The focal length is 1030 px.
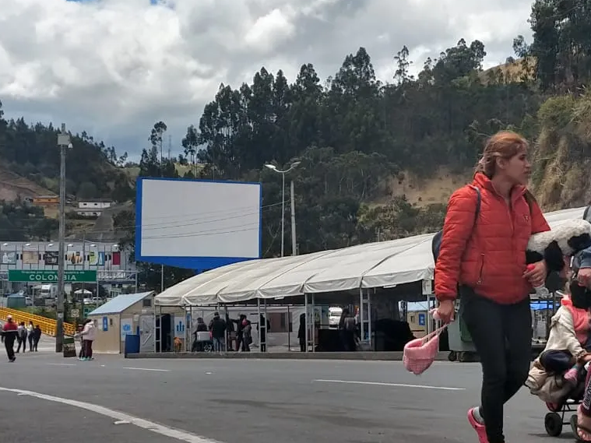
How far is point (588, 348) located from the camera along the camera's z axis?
6.75 meters

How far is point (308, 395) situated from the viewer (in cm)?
1149

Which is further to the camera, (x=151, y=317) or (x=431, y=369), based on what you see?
(x=151, y=317)

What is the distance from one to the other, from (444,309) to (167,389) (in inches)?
333

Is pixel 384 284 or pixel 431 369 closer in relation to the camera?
pixel 431 369

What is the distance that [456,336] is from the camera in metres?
5.36

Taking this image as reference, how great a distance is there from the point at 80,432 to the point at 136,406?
2460 millimetres

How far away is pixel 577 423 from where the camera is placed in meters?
6.20

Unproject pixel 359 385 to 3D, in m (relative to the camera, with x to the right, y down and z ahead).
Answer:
(0.80, 2.05, 12.85)

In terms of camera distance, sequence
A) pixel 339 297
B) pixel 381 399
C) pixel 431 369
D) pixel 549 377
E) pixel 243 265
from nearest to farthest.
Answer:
pixel 549 377
pixel 381 399
pixel 431 369
pixel 339 297
pixel 243 265

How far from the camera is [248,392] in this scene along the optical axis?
40.0ft

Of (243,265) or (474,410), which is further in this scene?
(243,265)

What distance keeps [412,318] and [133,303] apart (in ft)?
43.2

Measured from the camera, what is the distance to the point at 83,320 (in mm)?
79729

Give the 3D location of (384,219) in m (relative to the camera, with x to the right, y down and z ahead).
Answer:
(6.85, -0.18, 79.53)

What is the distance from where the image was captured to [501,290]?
5174mm

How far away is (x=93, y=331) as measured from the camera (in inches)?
1546

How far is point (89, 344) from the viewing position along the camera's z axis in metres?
38.8

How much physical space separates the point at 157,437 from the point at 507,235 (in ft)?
10.6

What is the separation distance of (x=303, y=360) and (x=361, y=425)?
69.6 feet

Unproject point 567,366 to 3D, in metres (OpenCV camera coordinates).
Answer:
(1.73, 0.92, 6.53)

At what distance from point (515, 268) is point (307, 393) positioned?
6.85 meters

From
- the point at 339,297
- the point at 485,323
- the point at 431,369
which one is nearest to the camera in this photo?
the point at 485,323
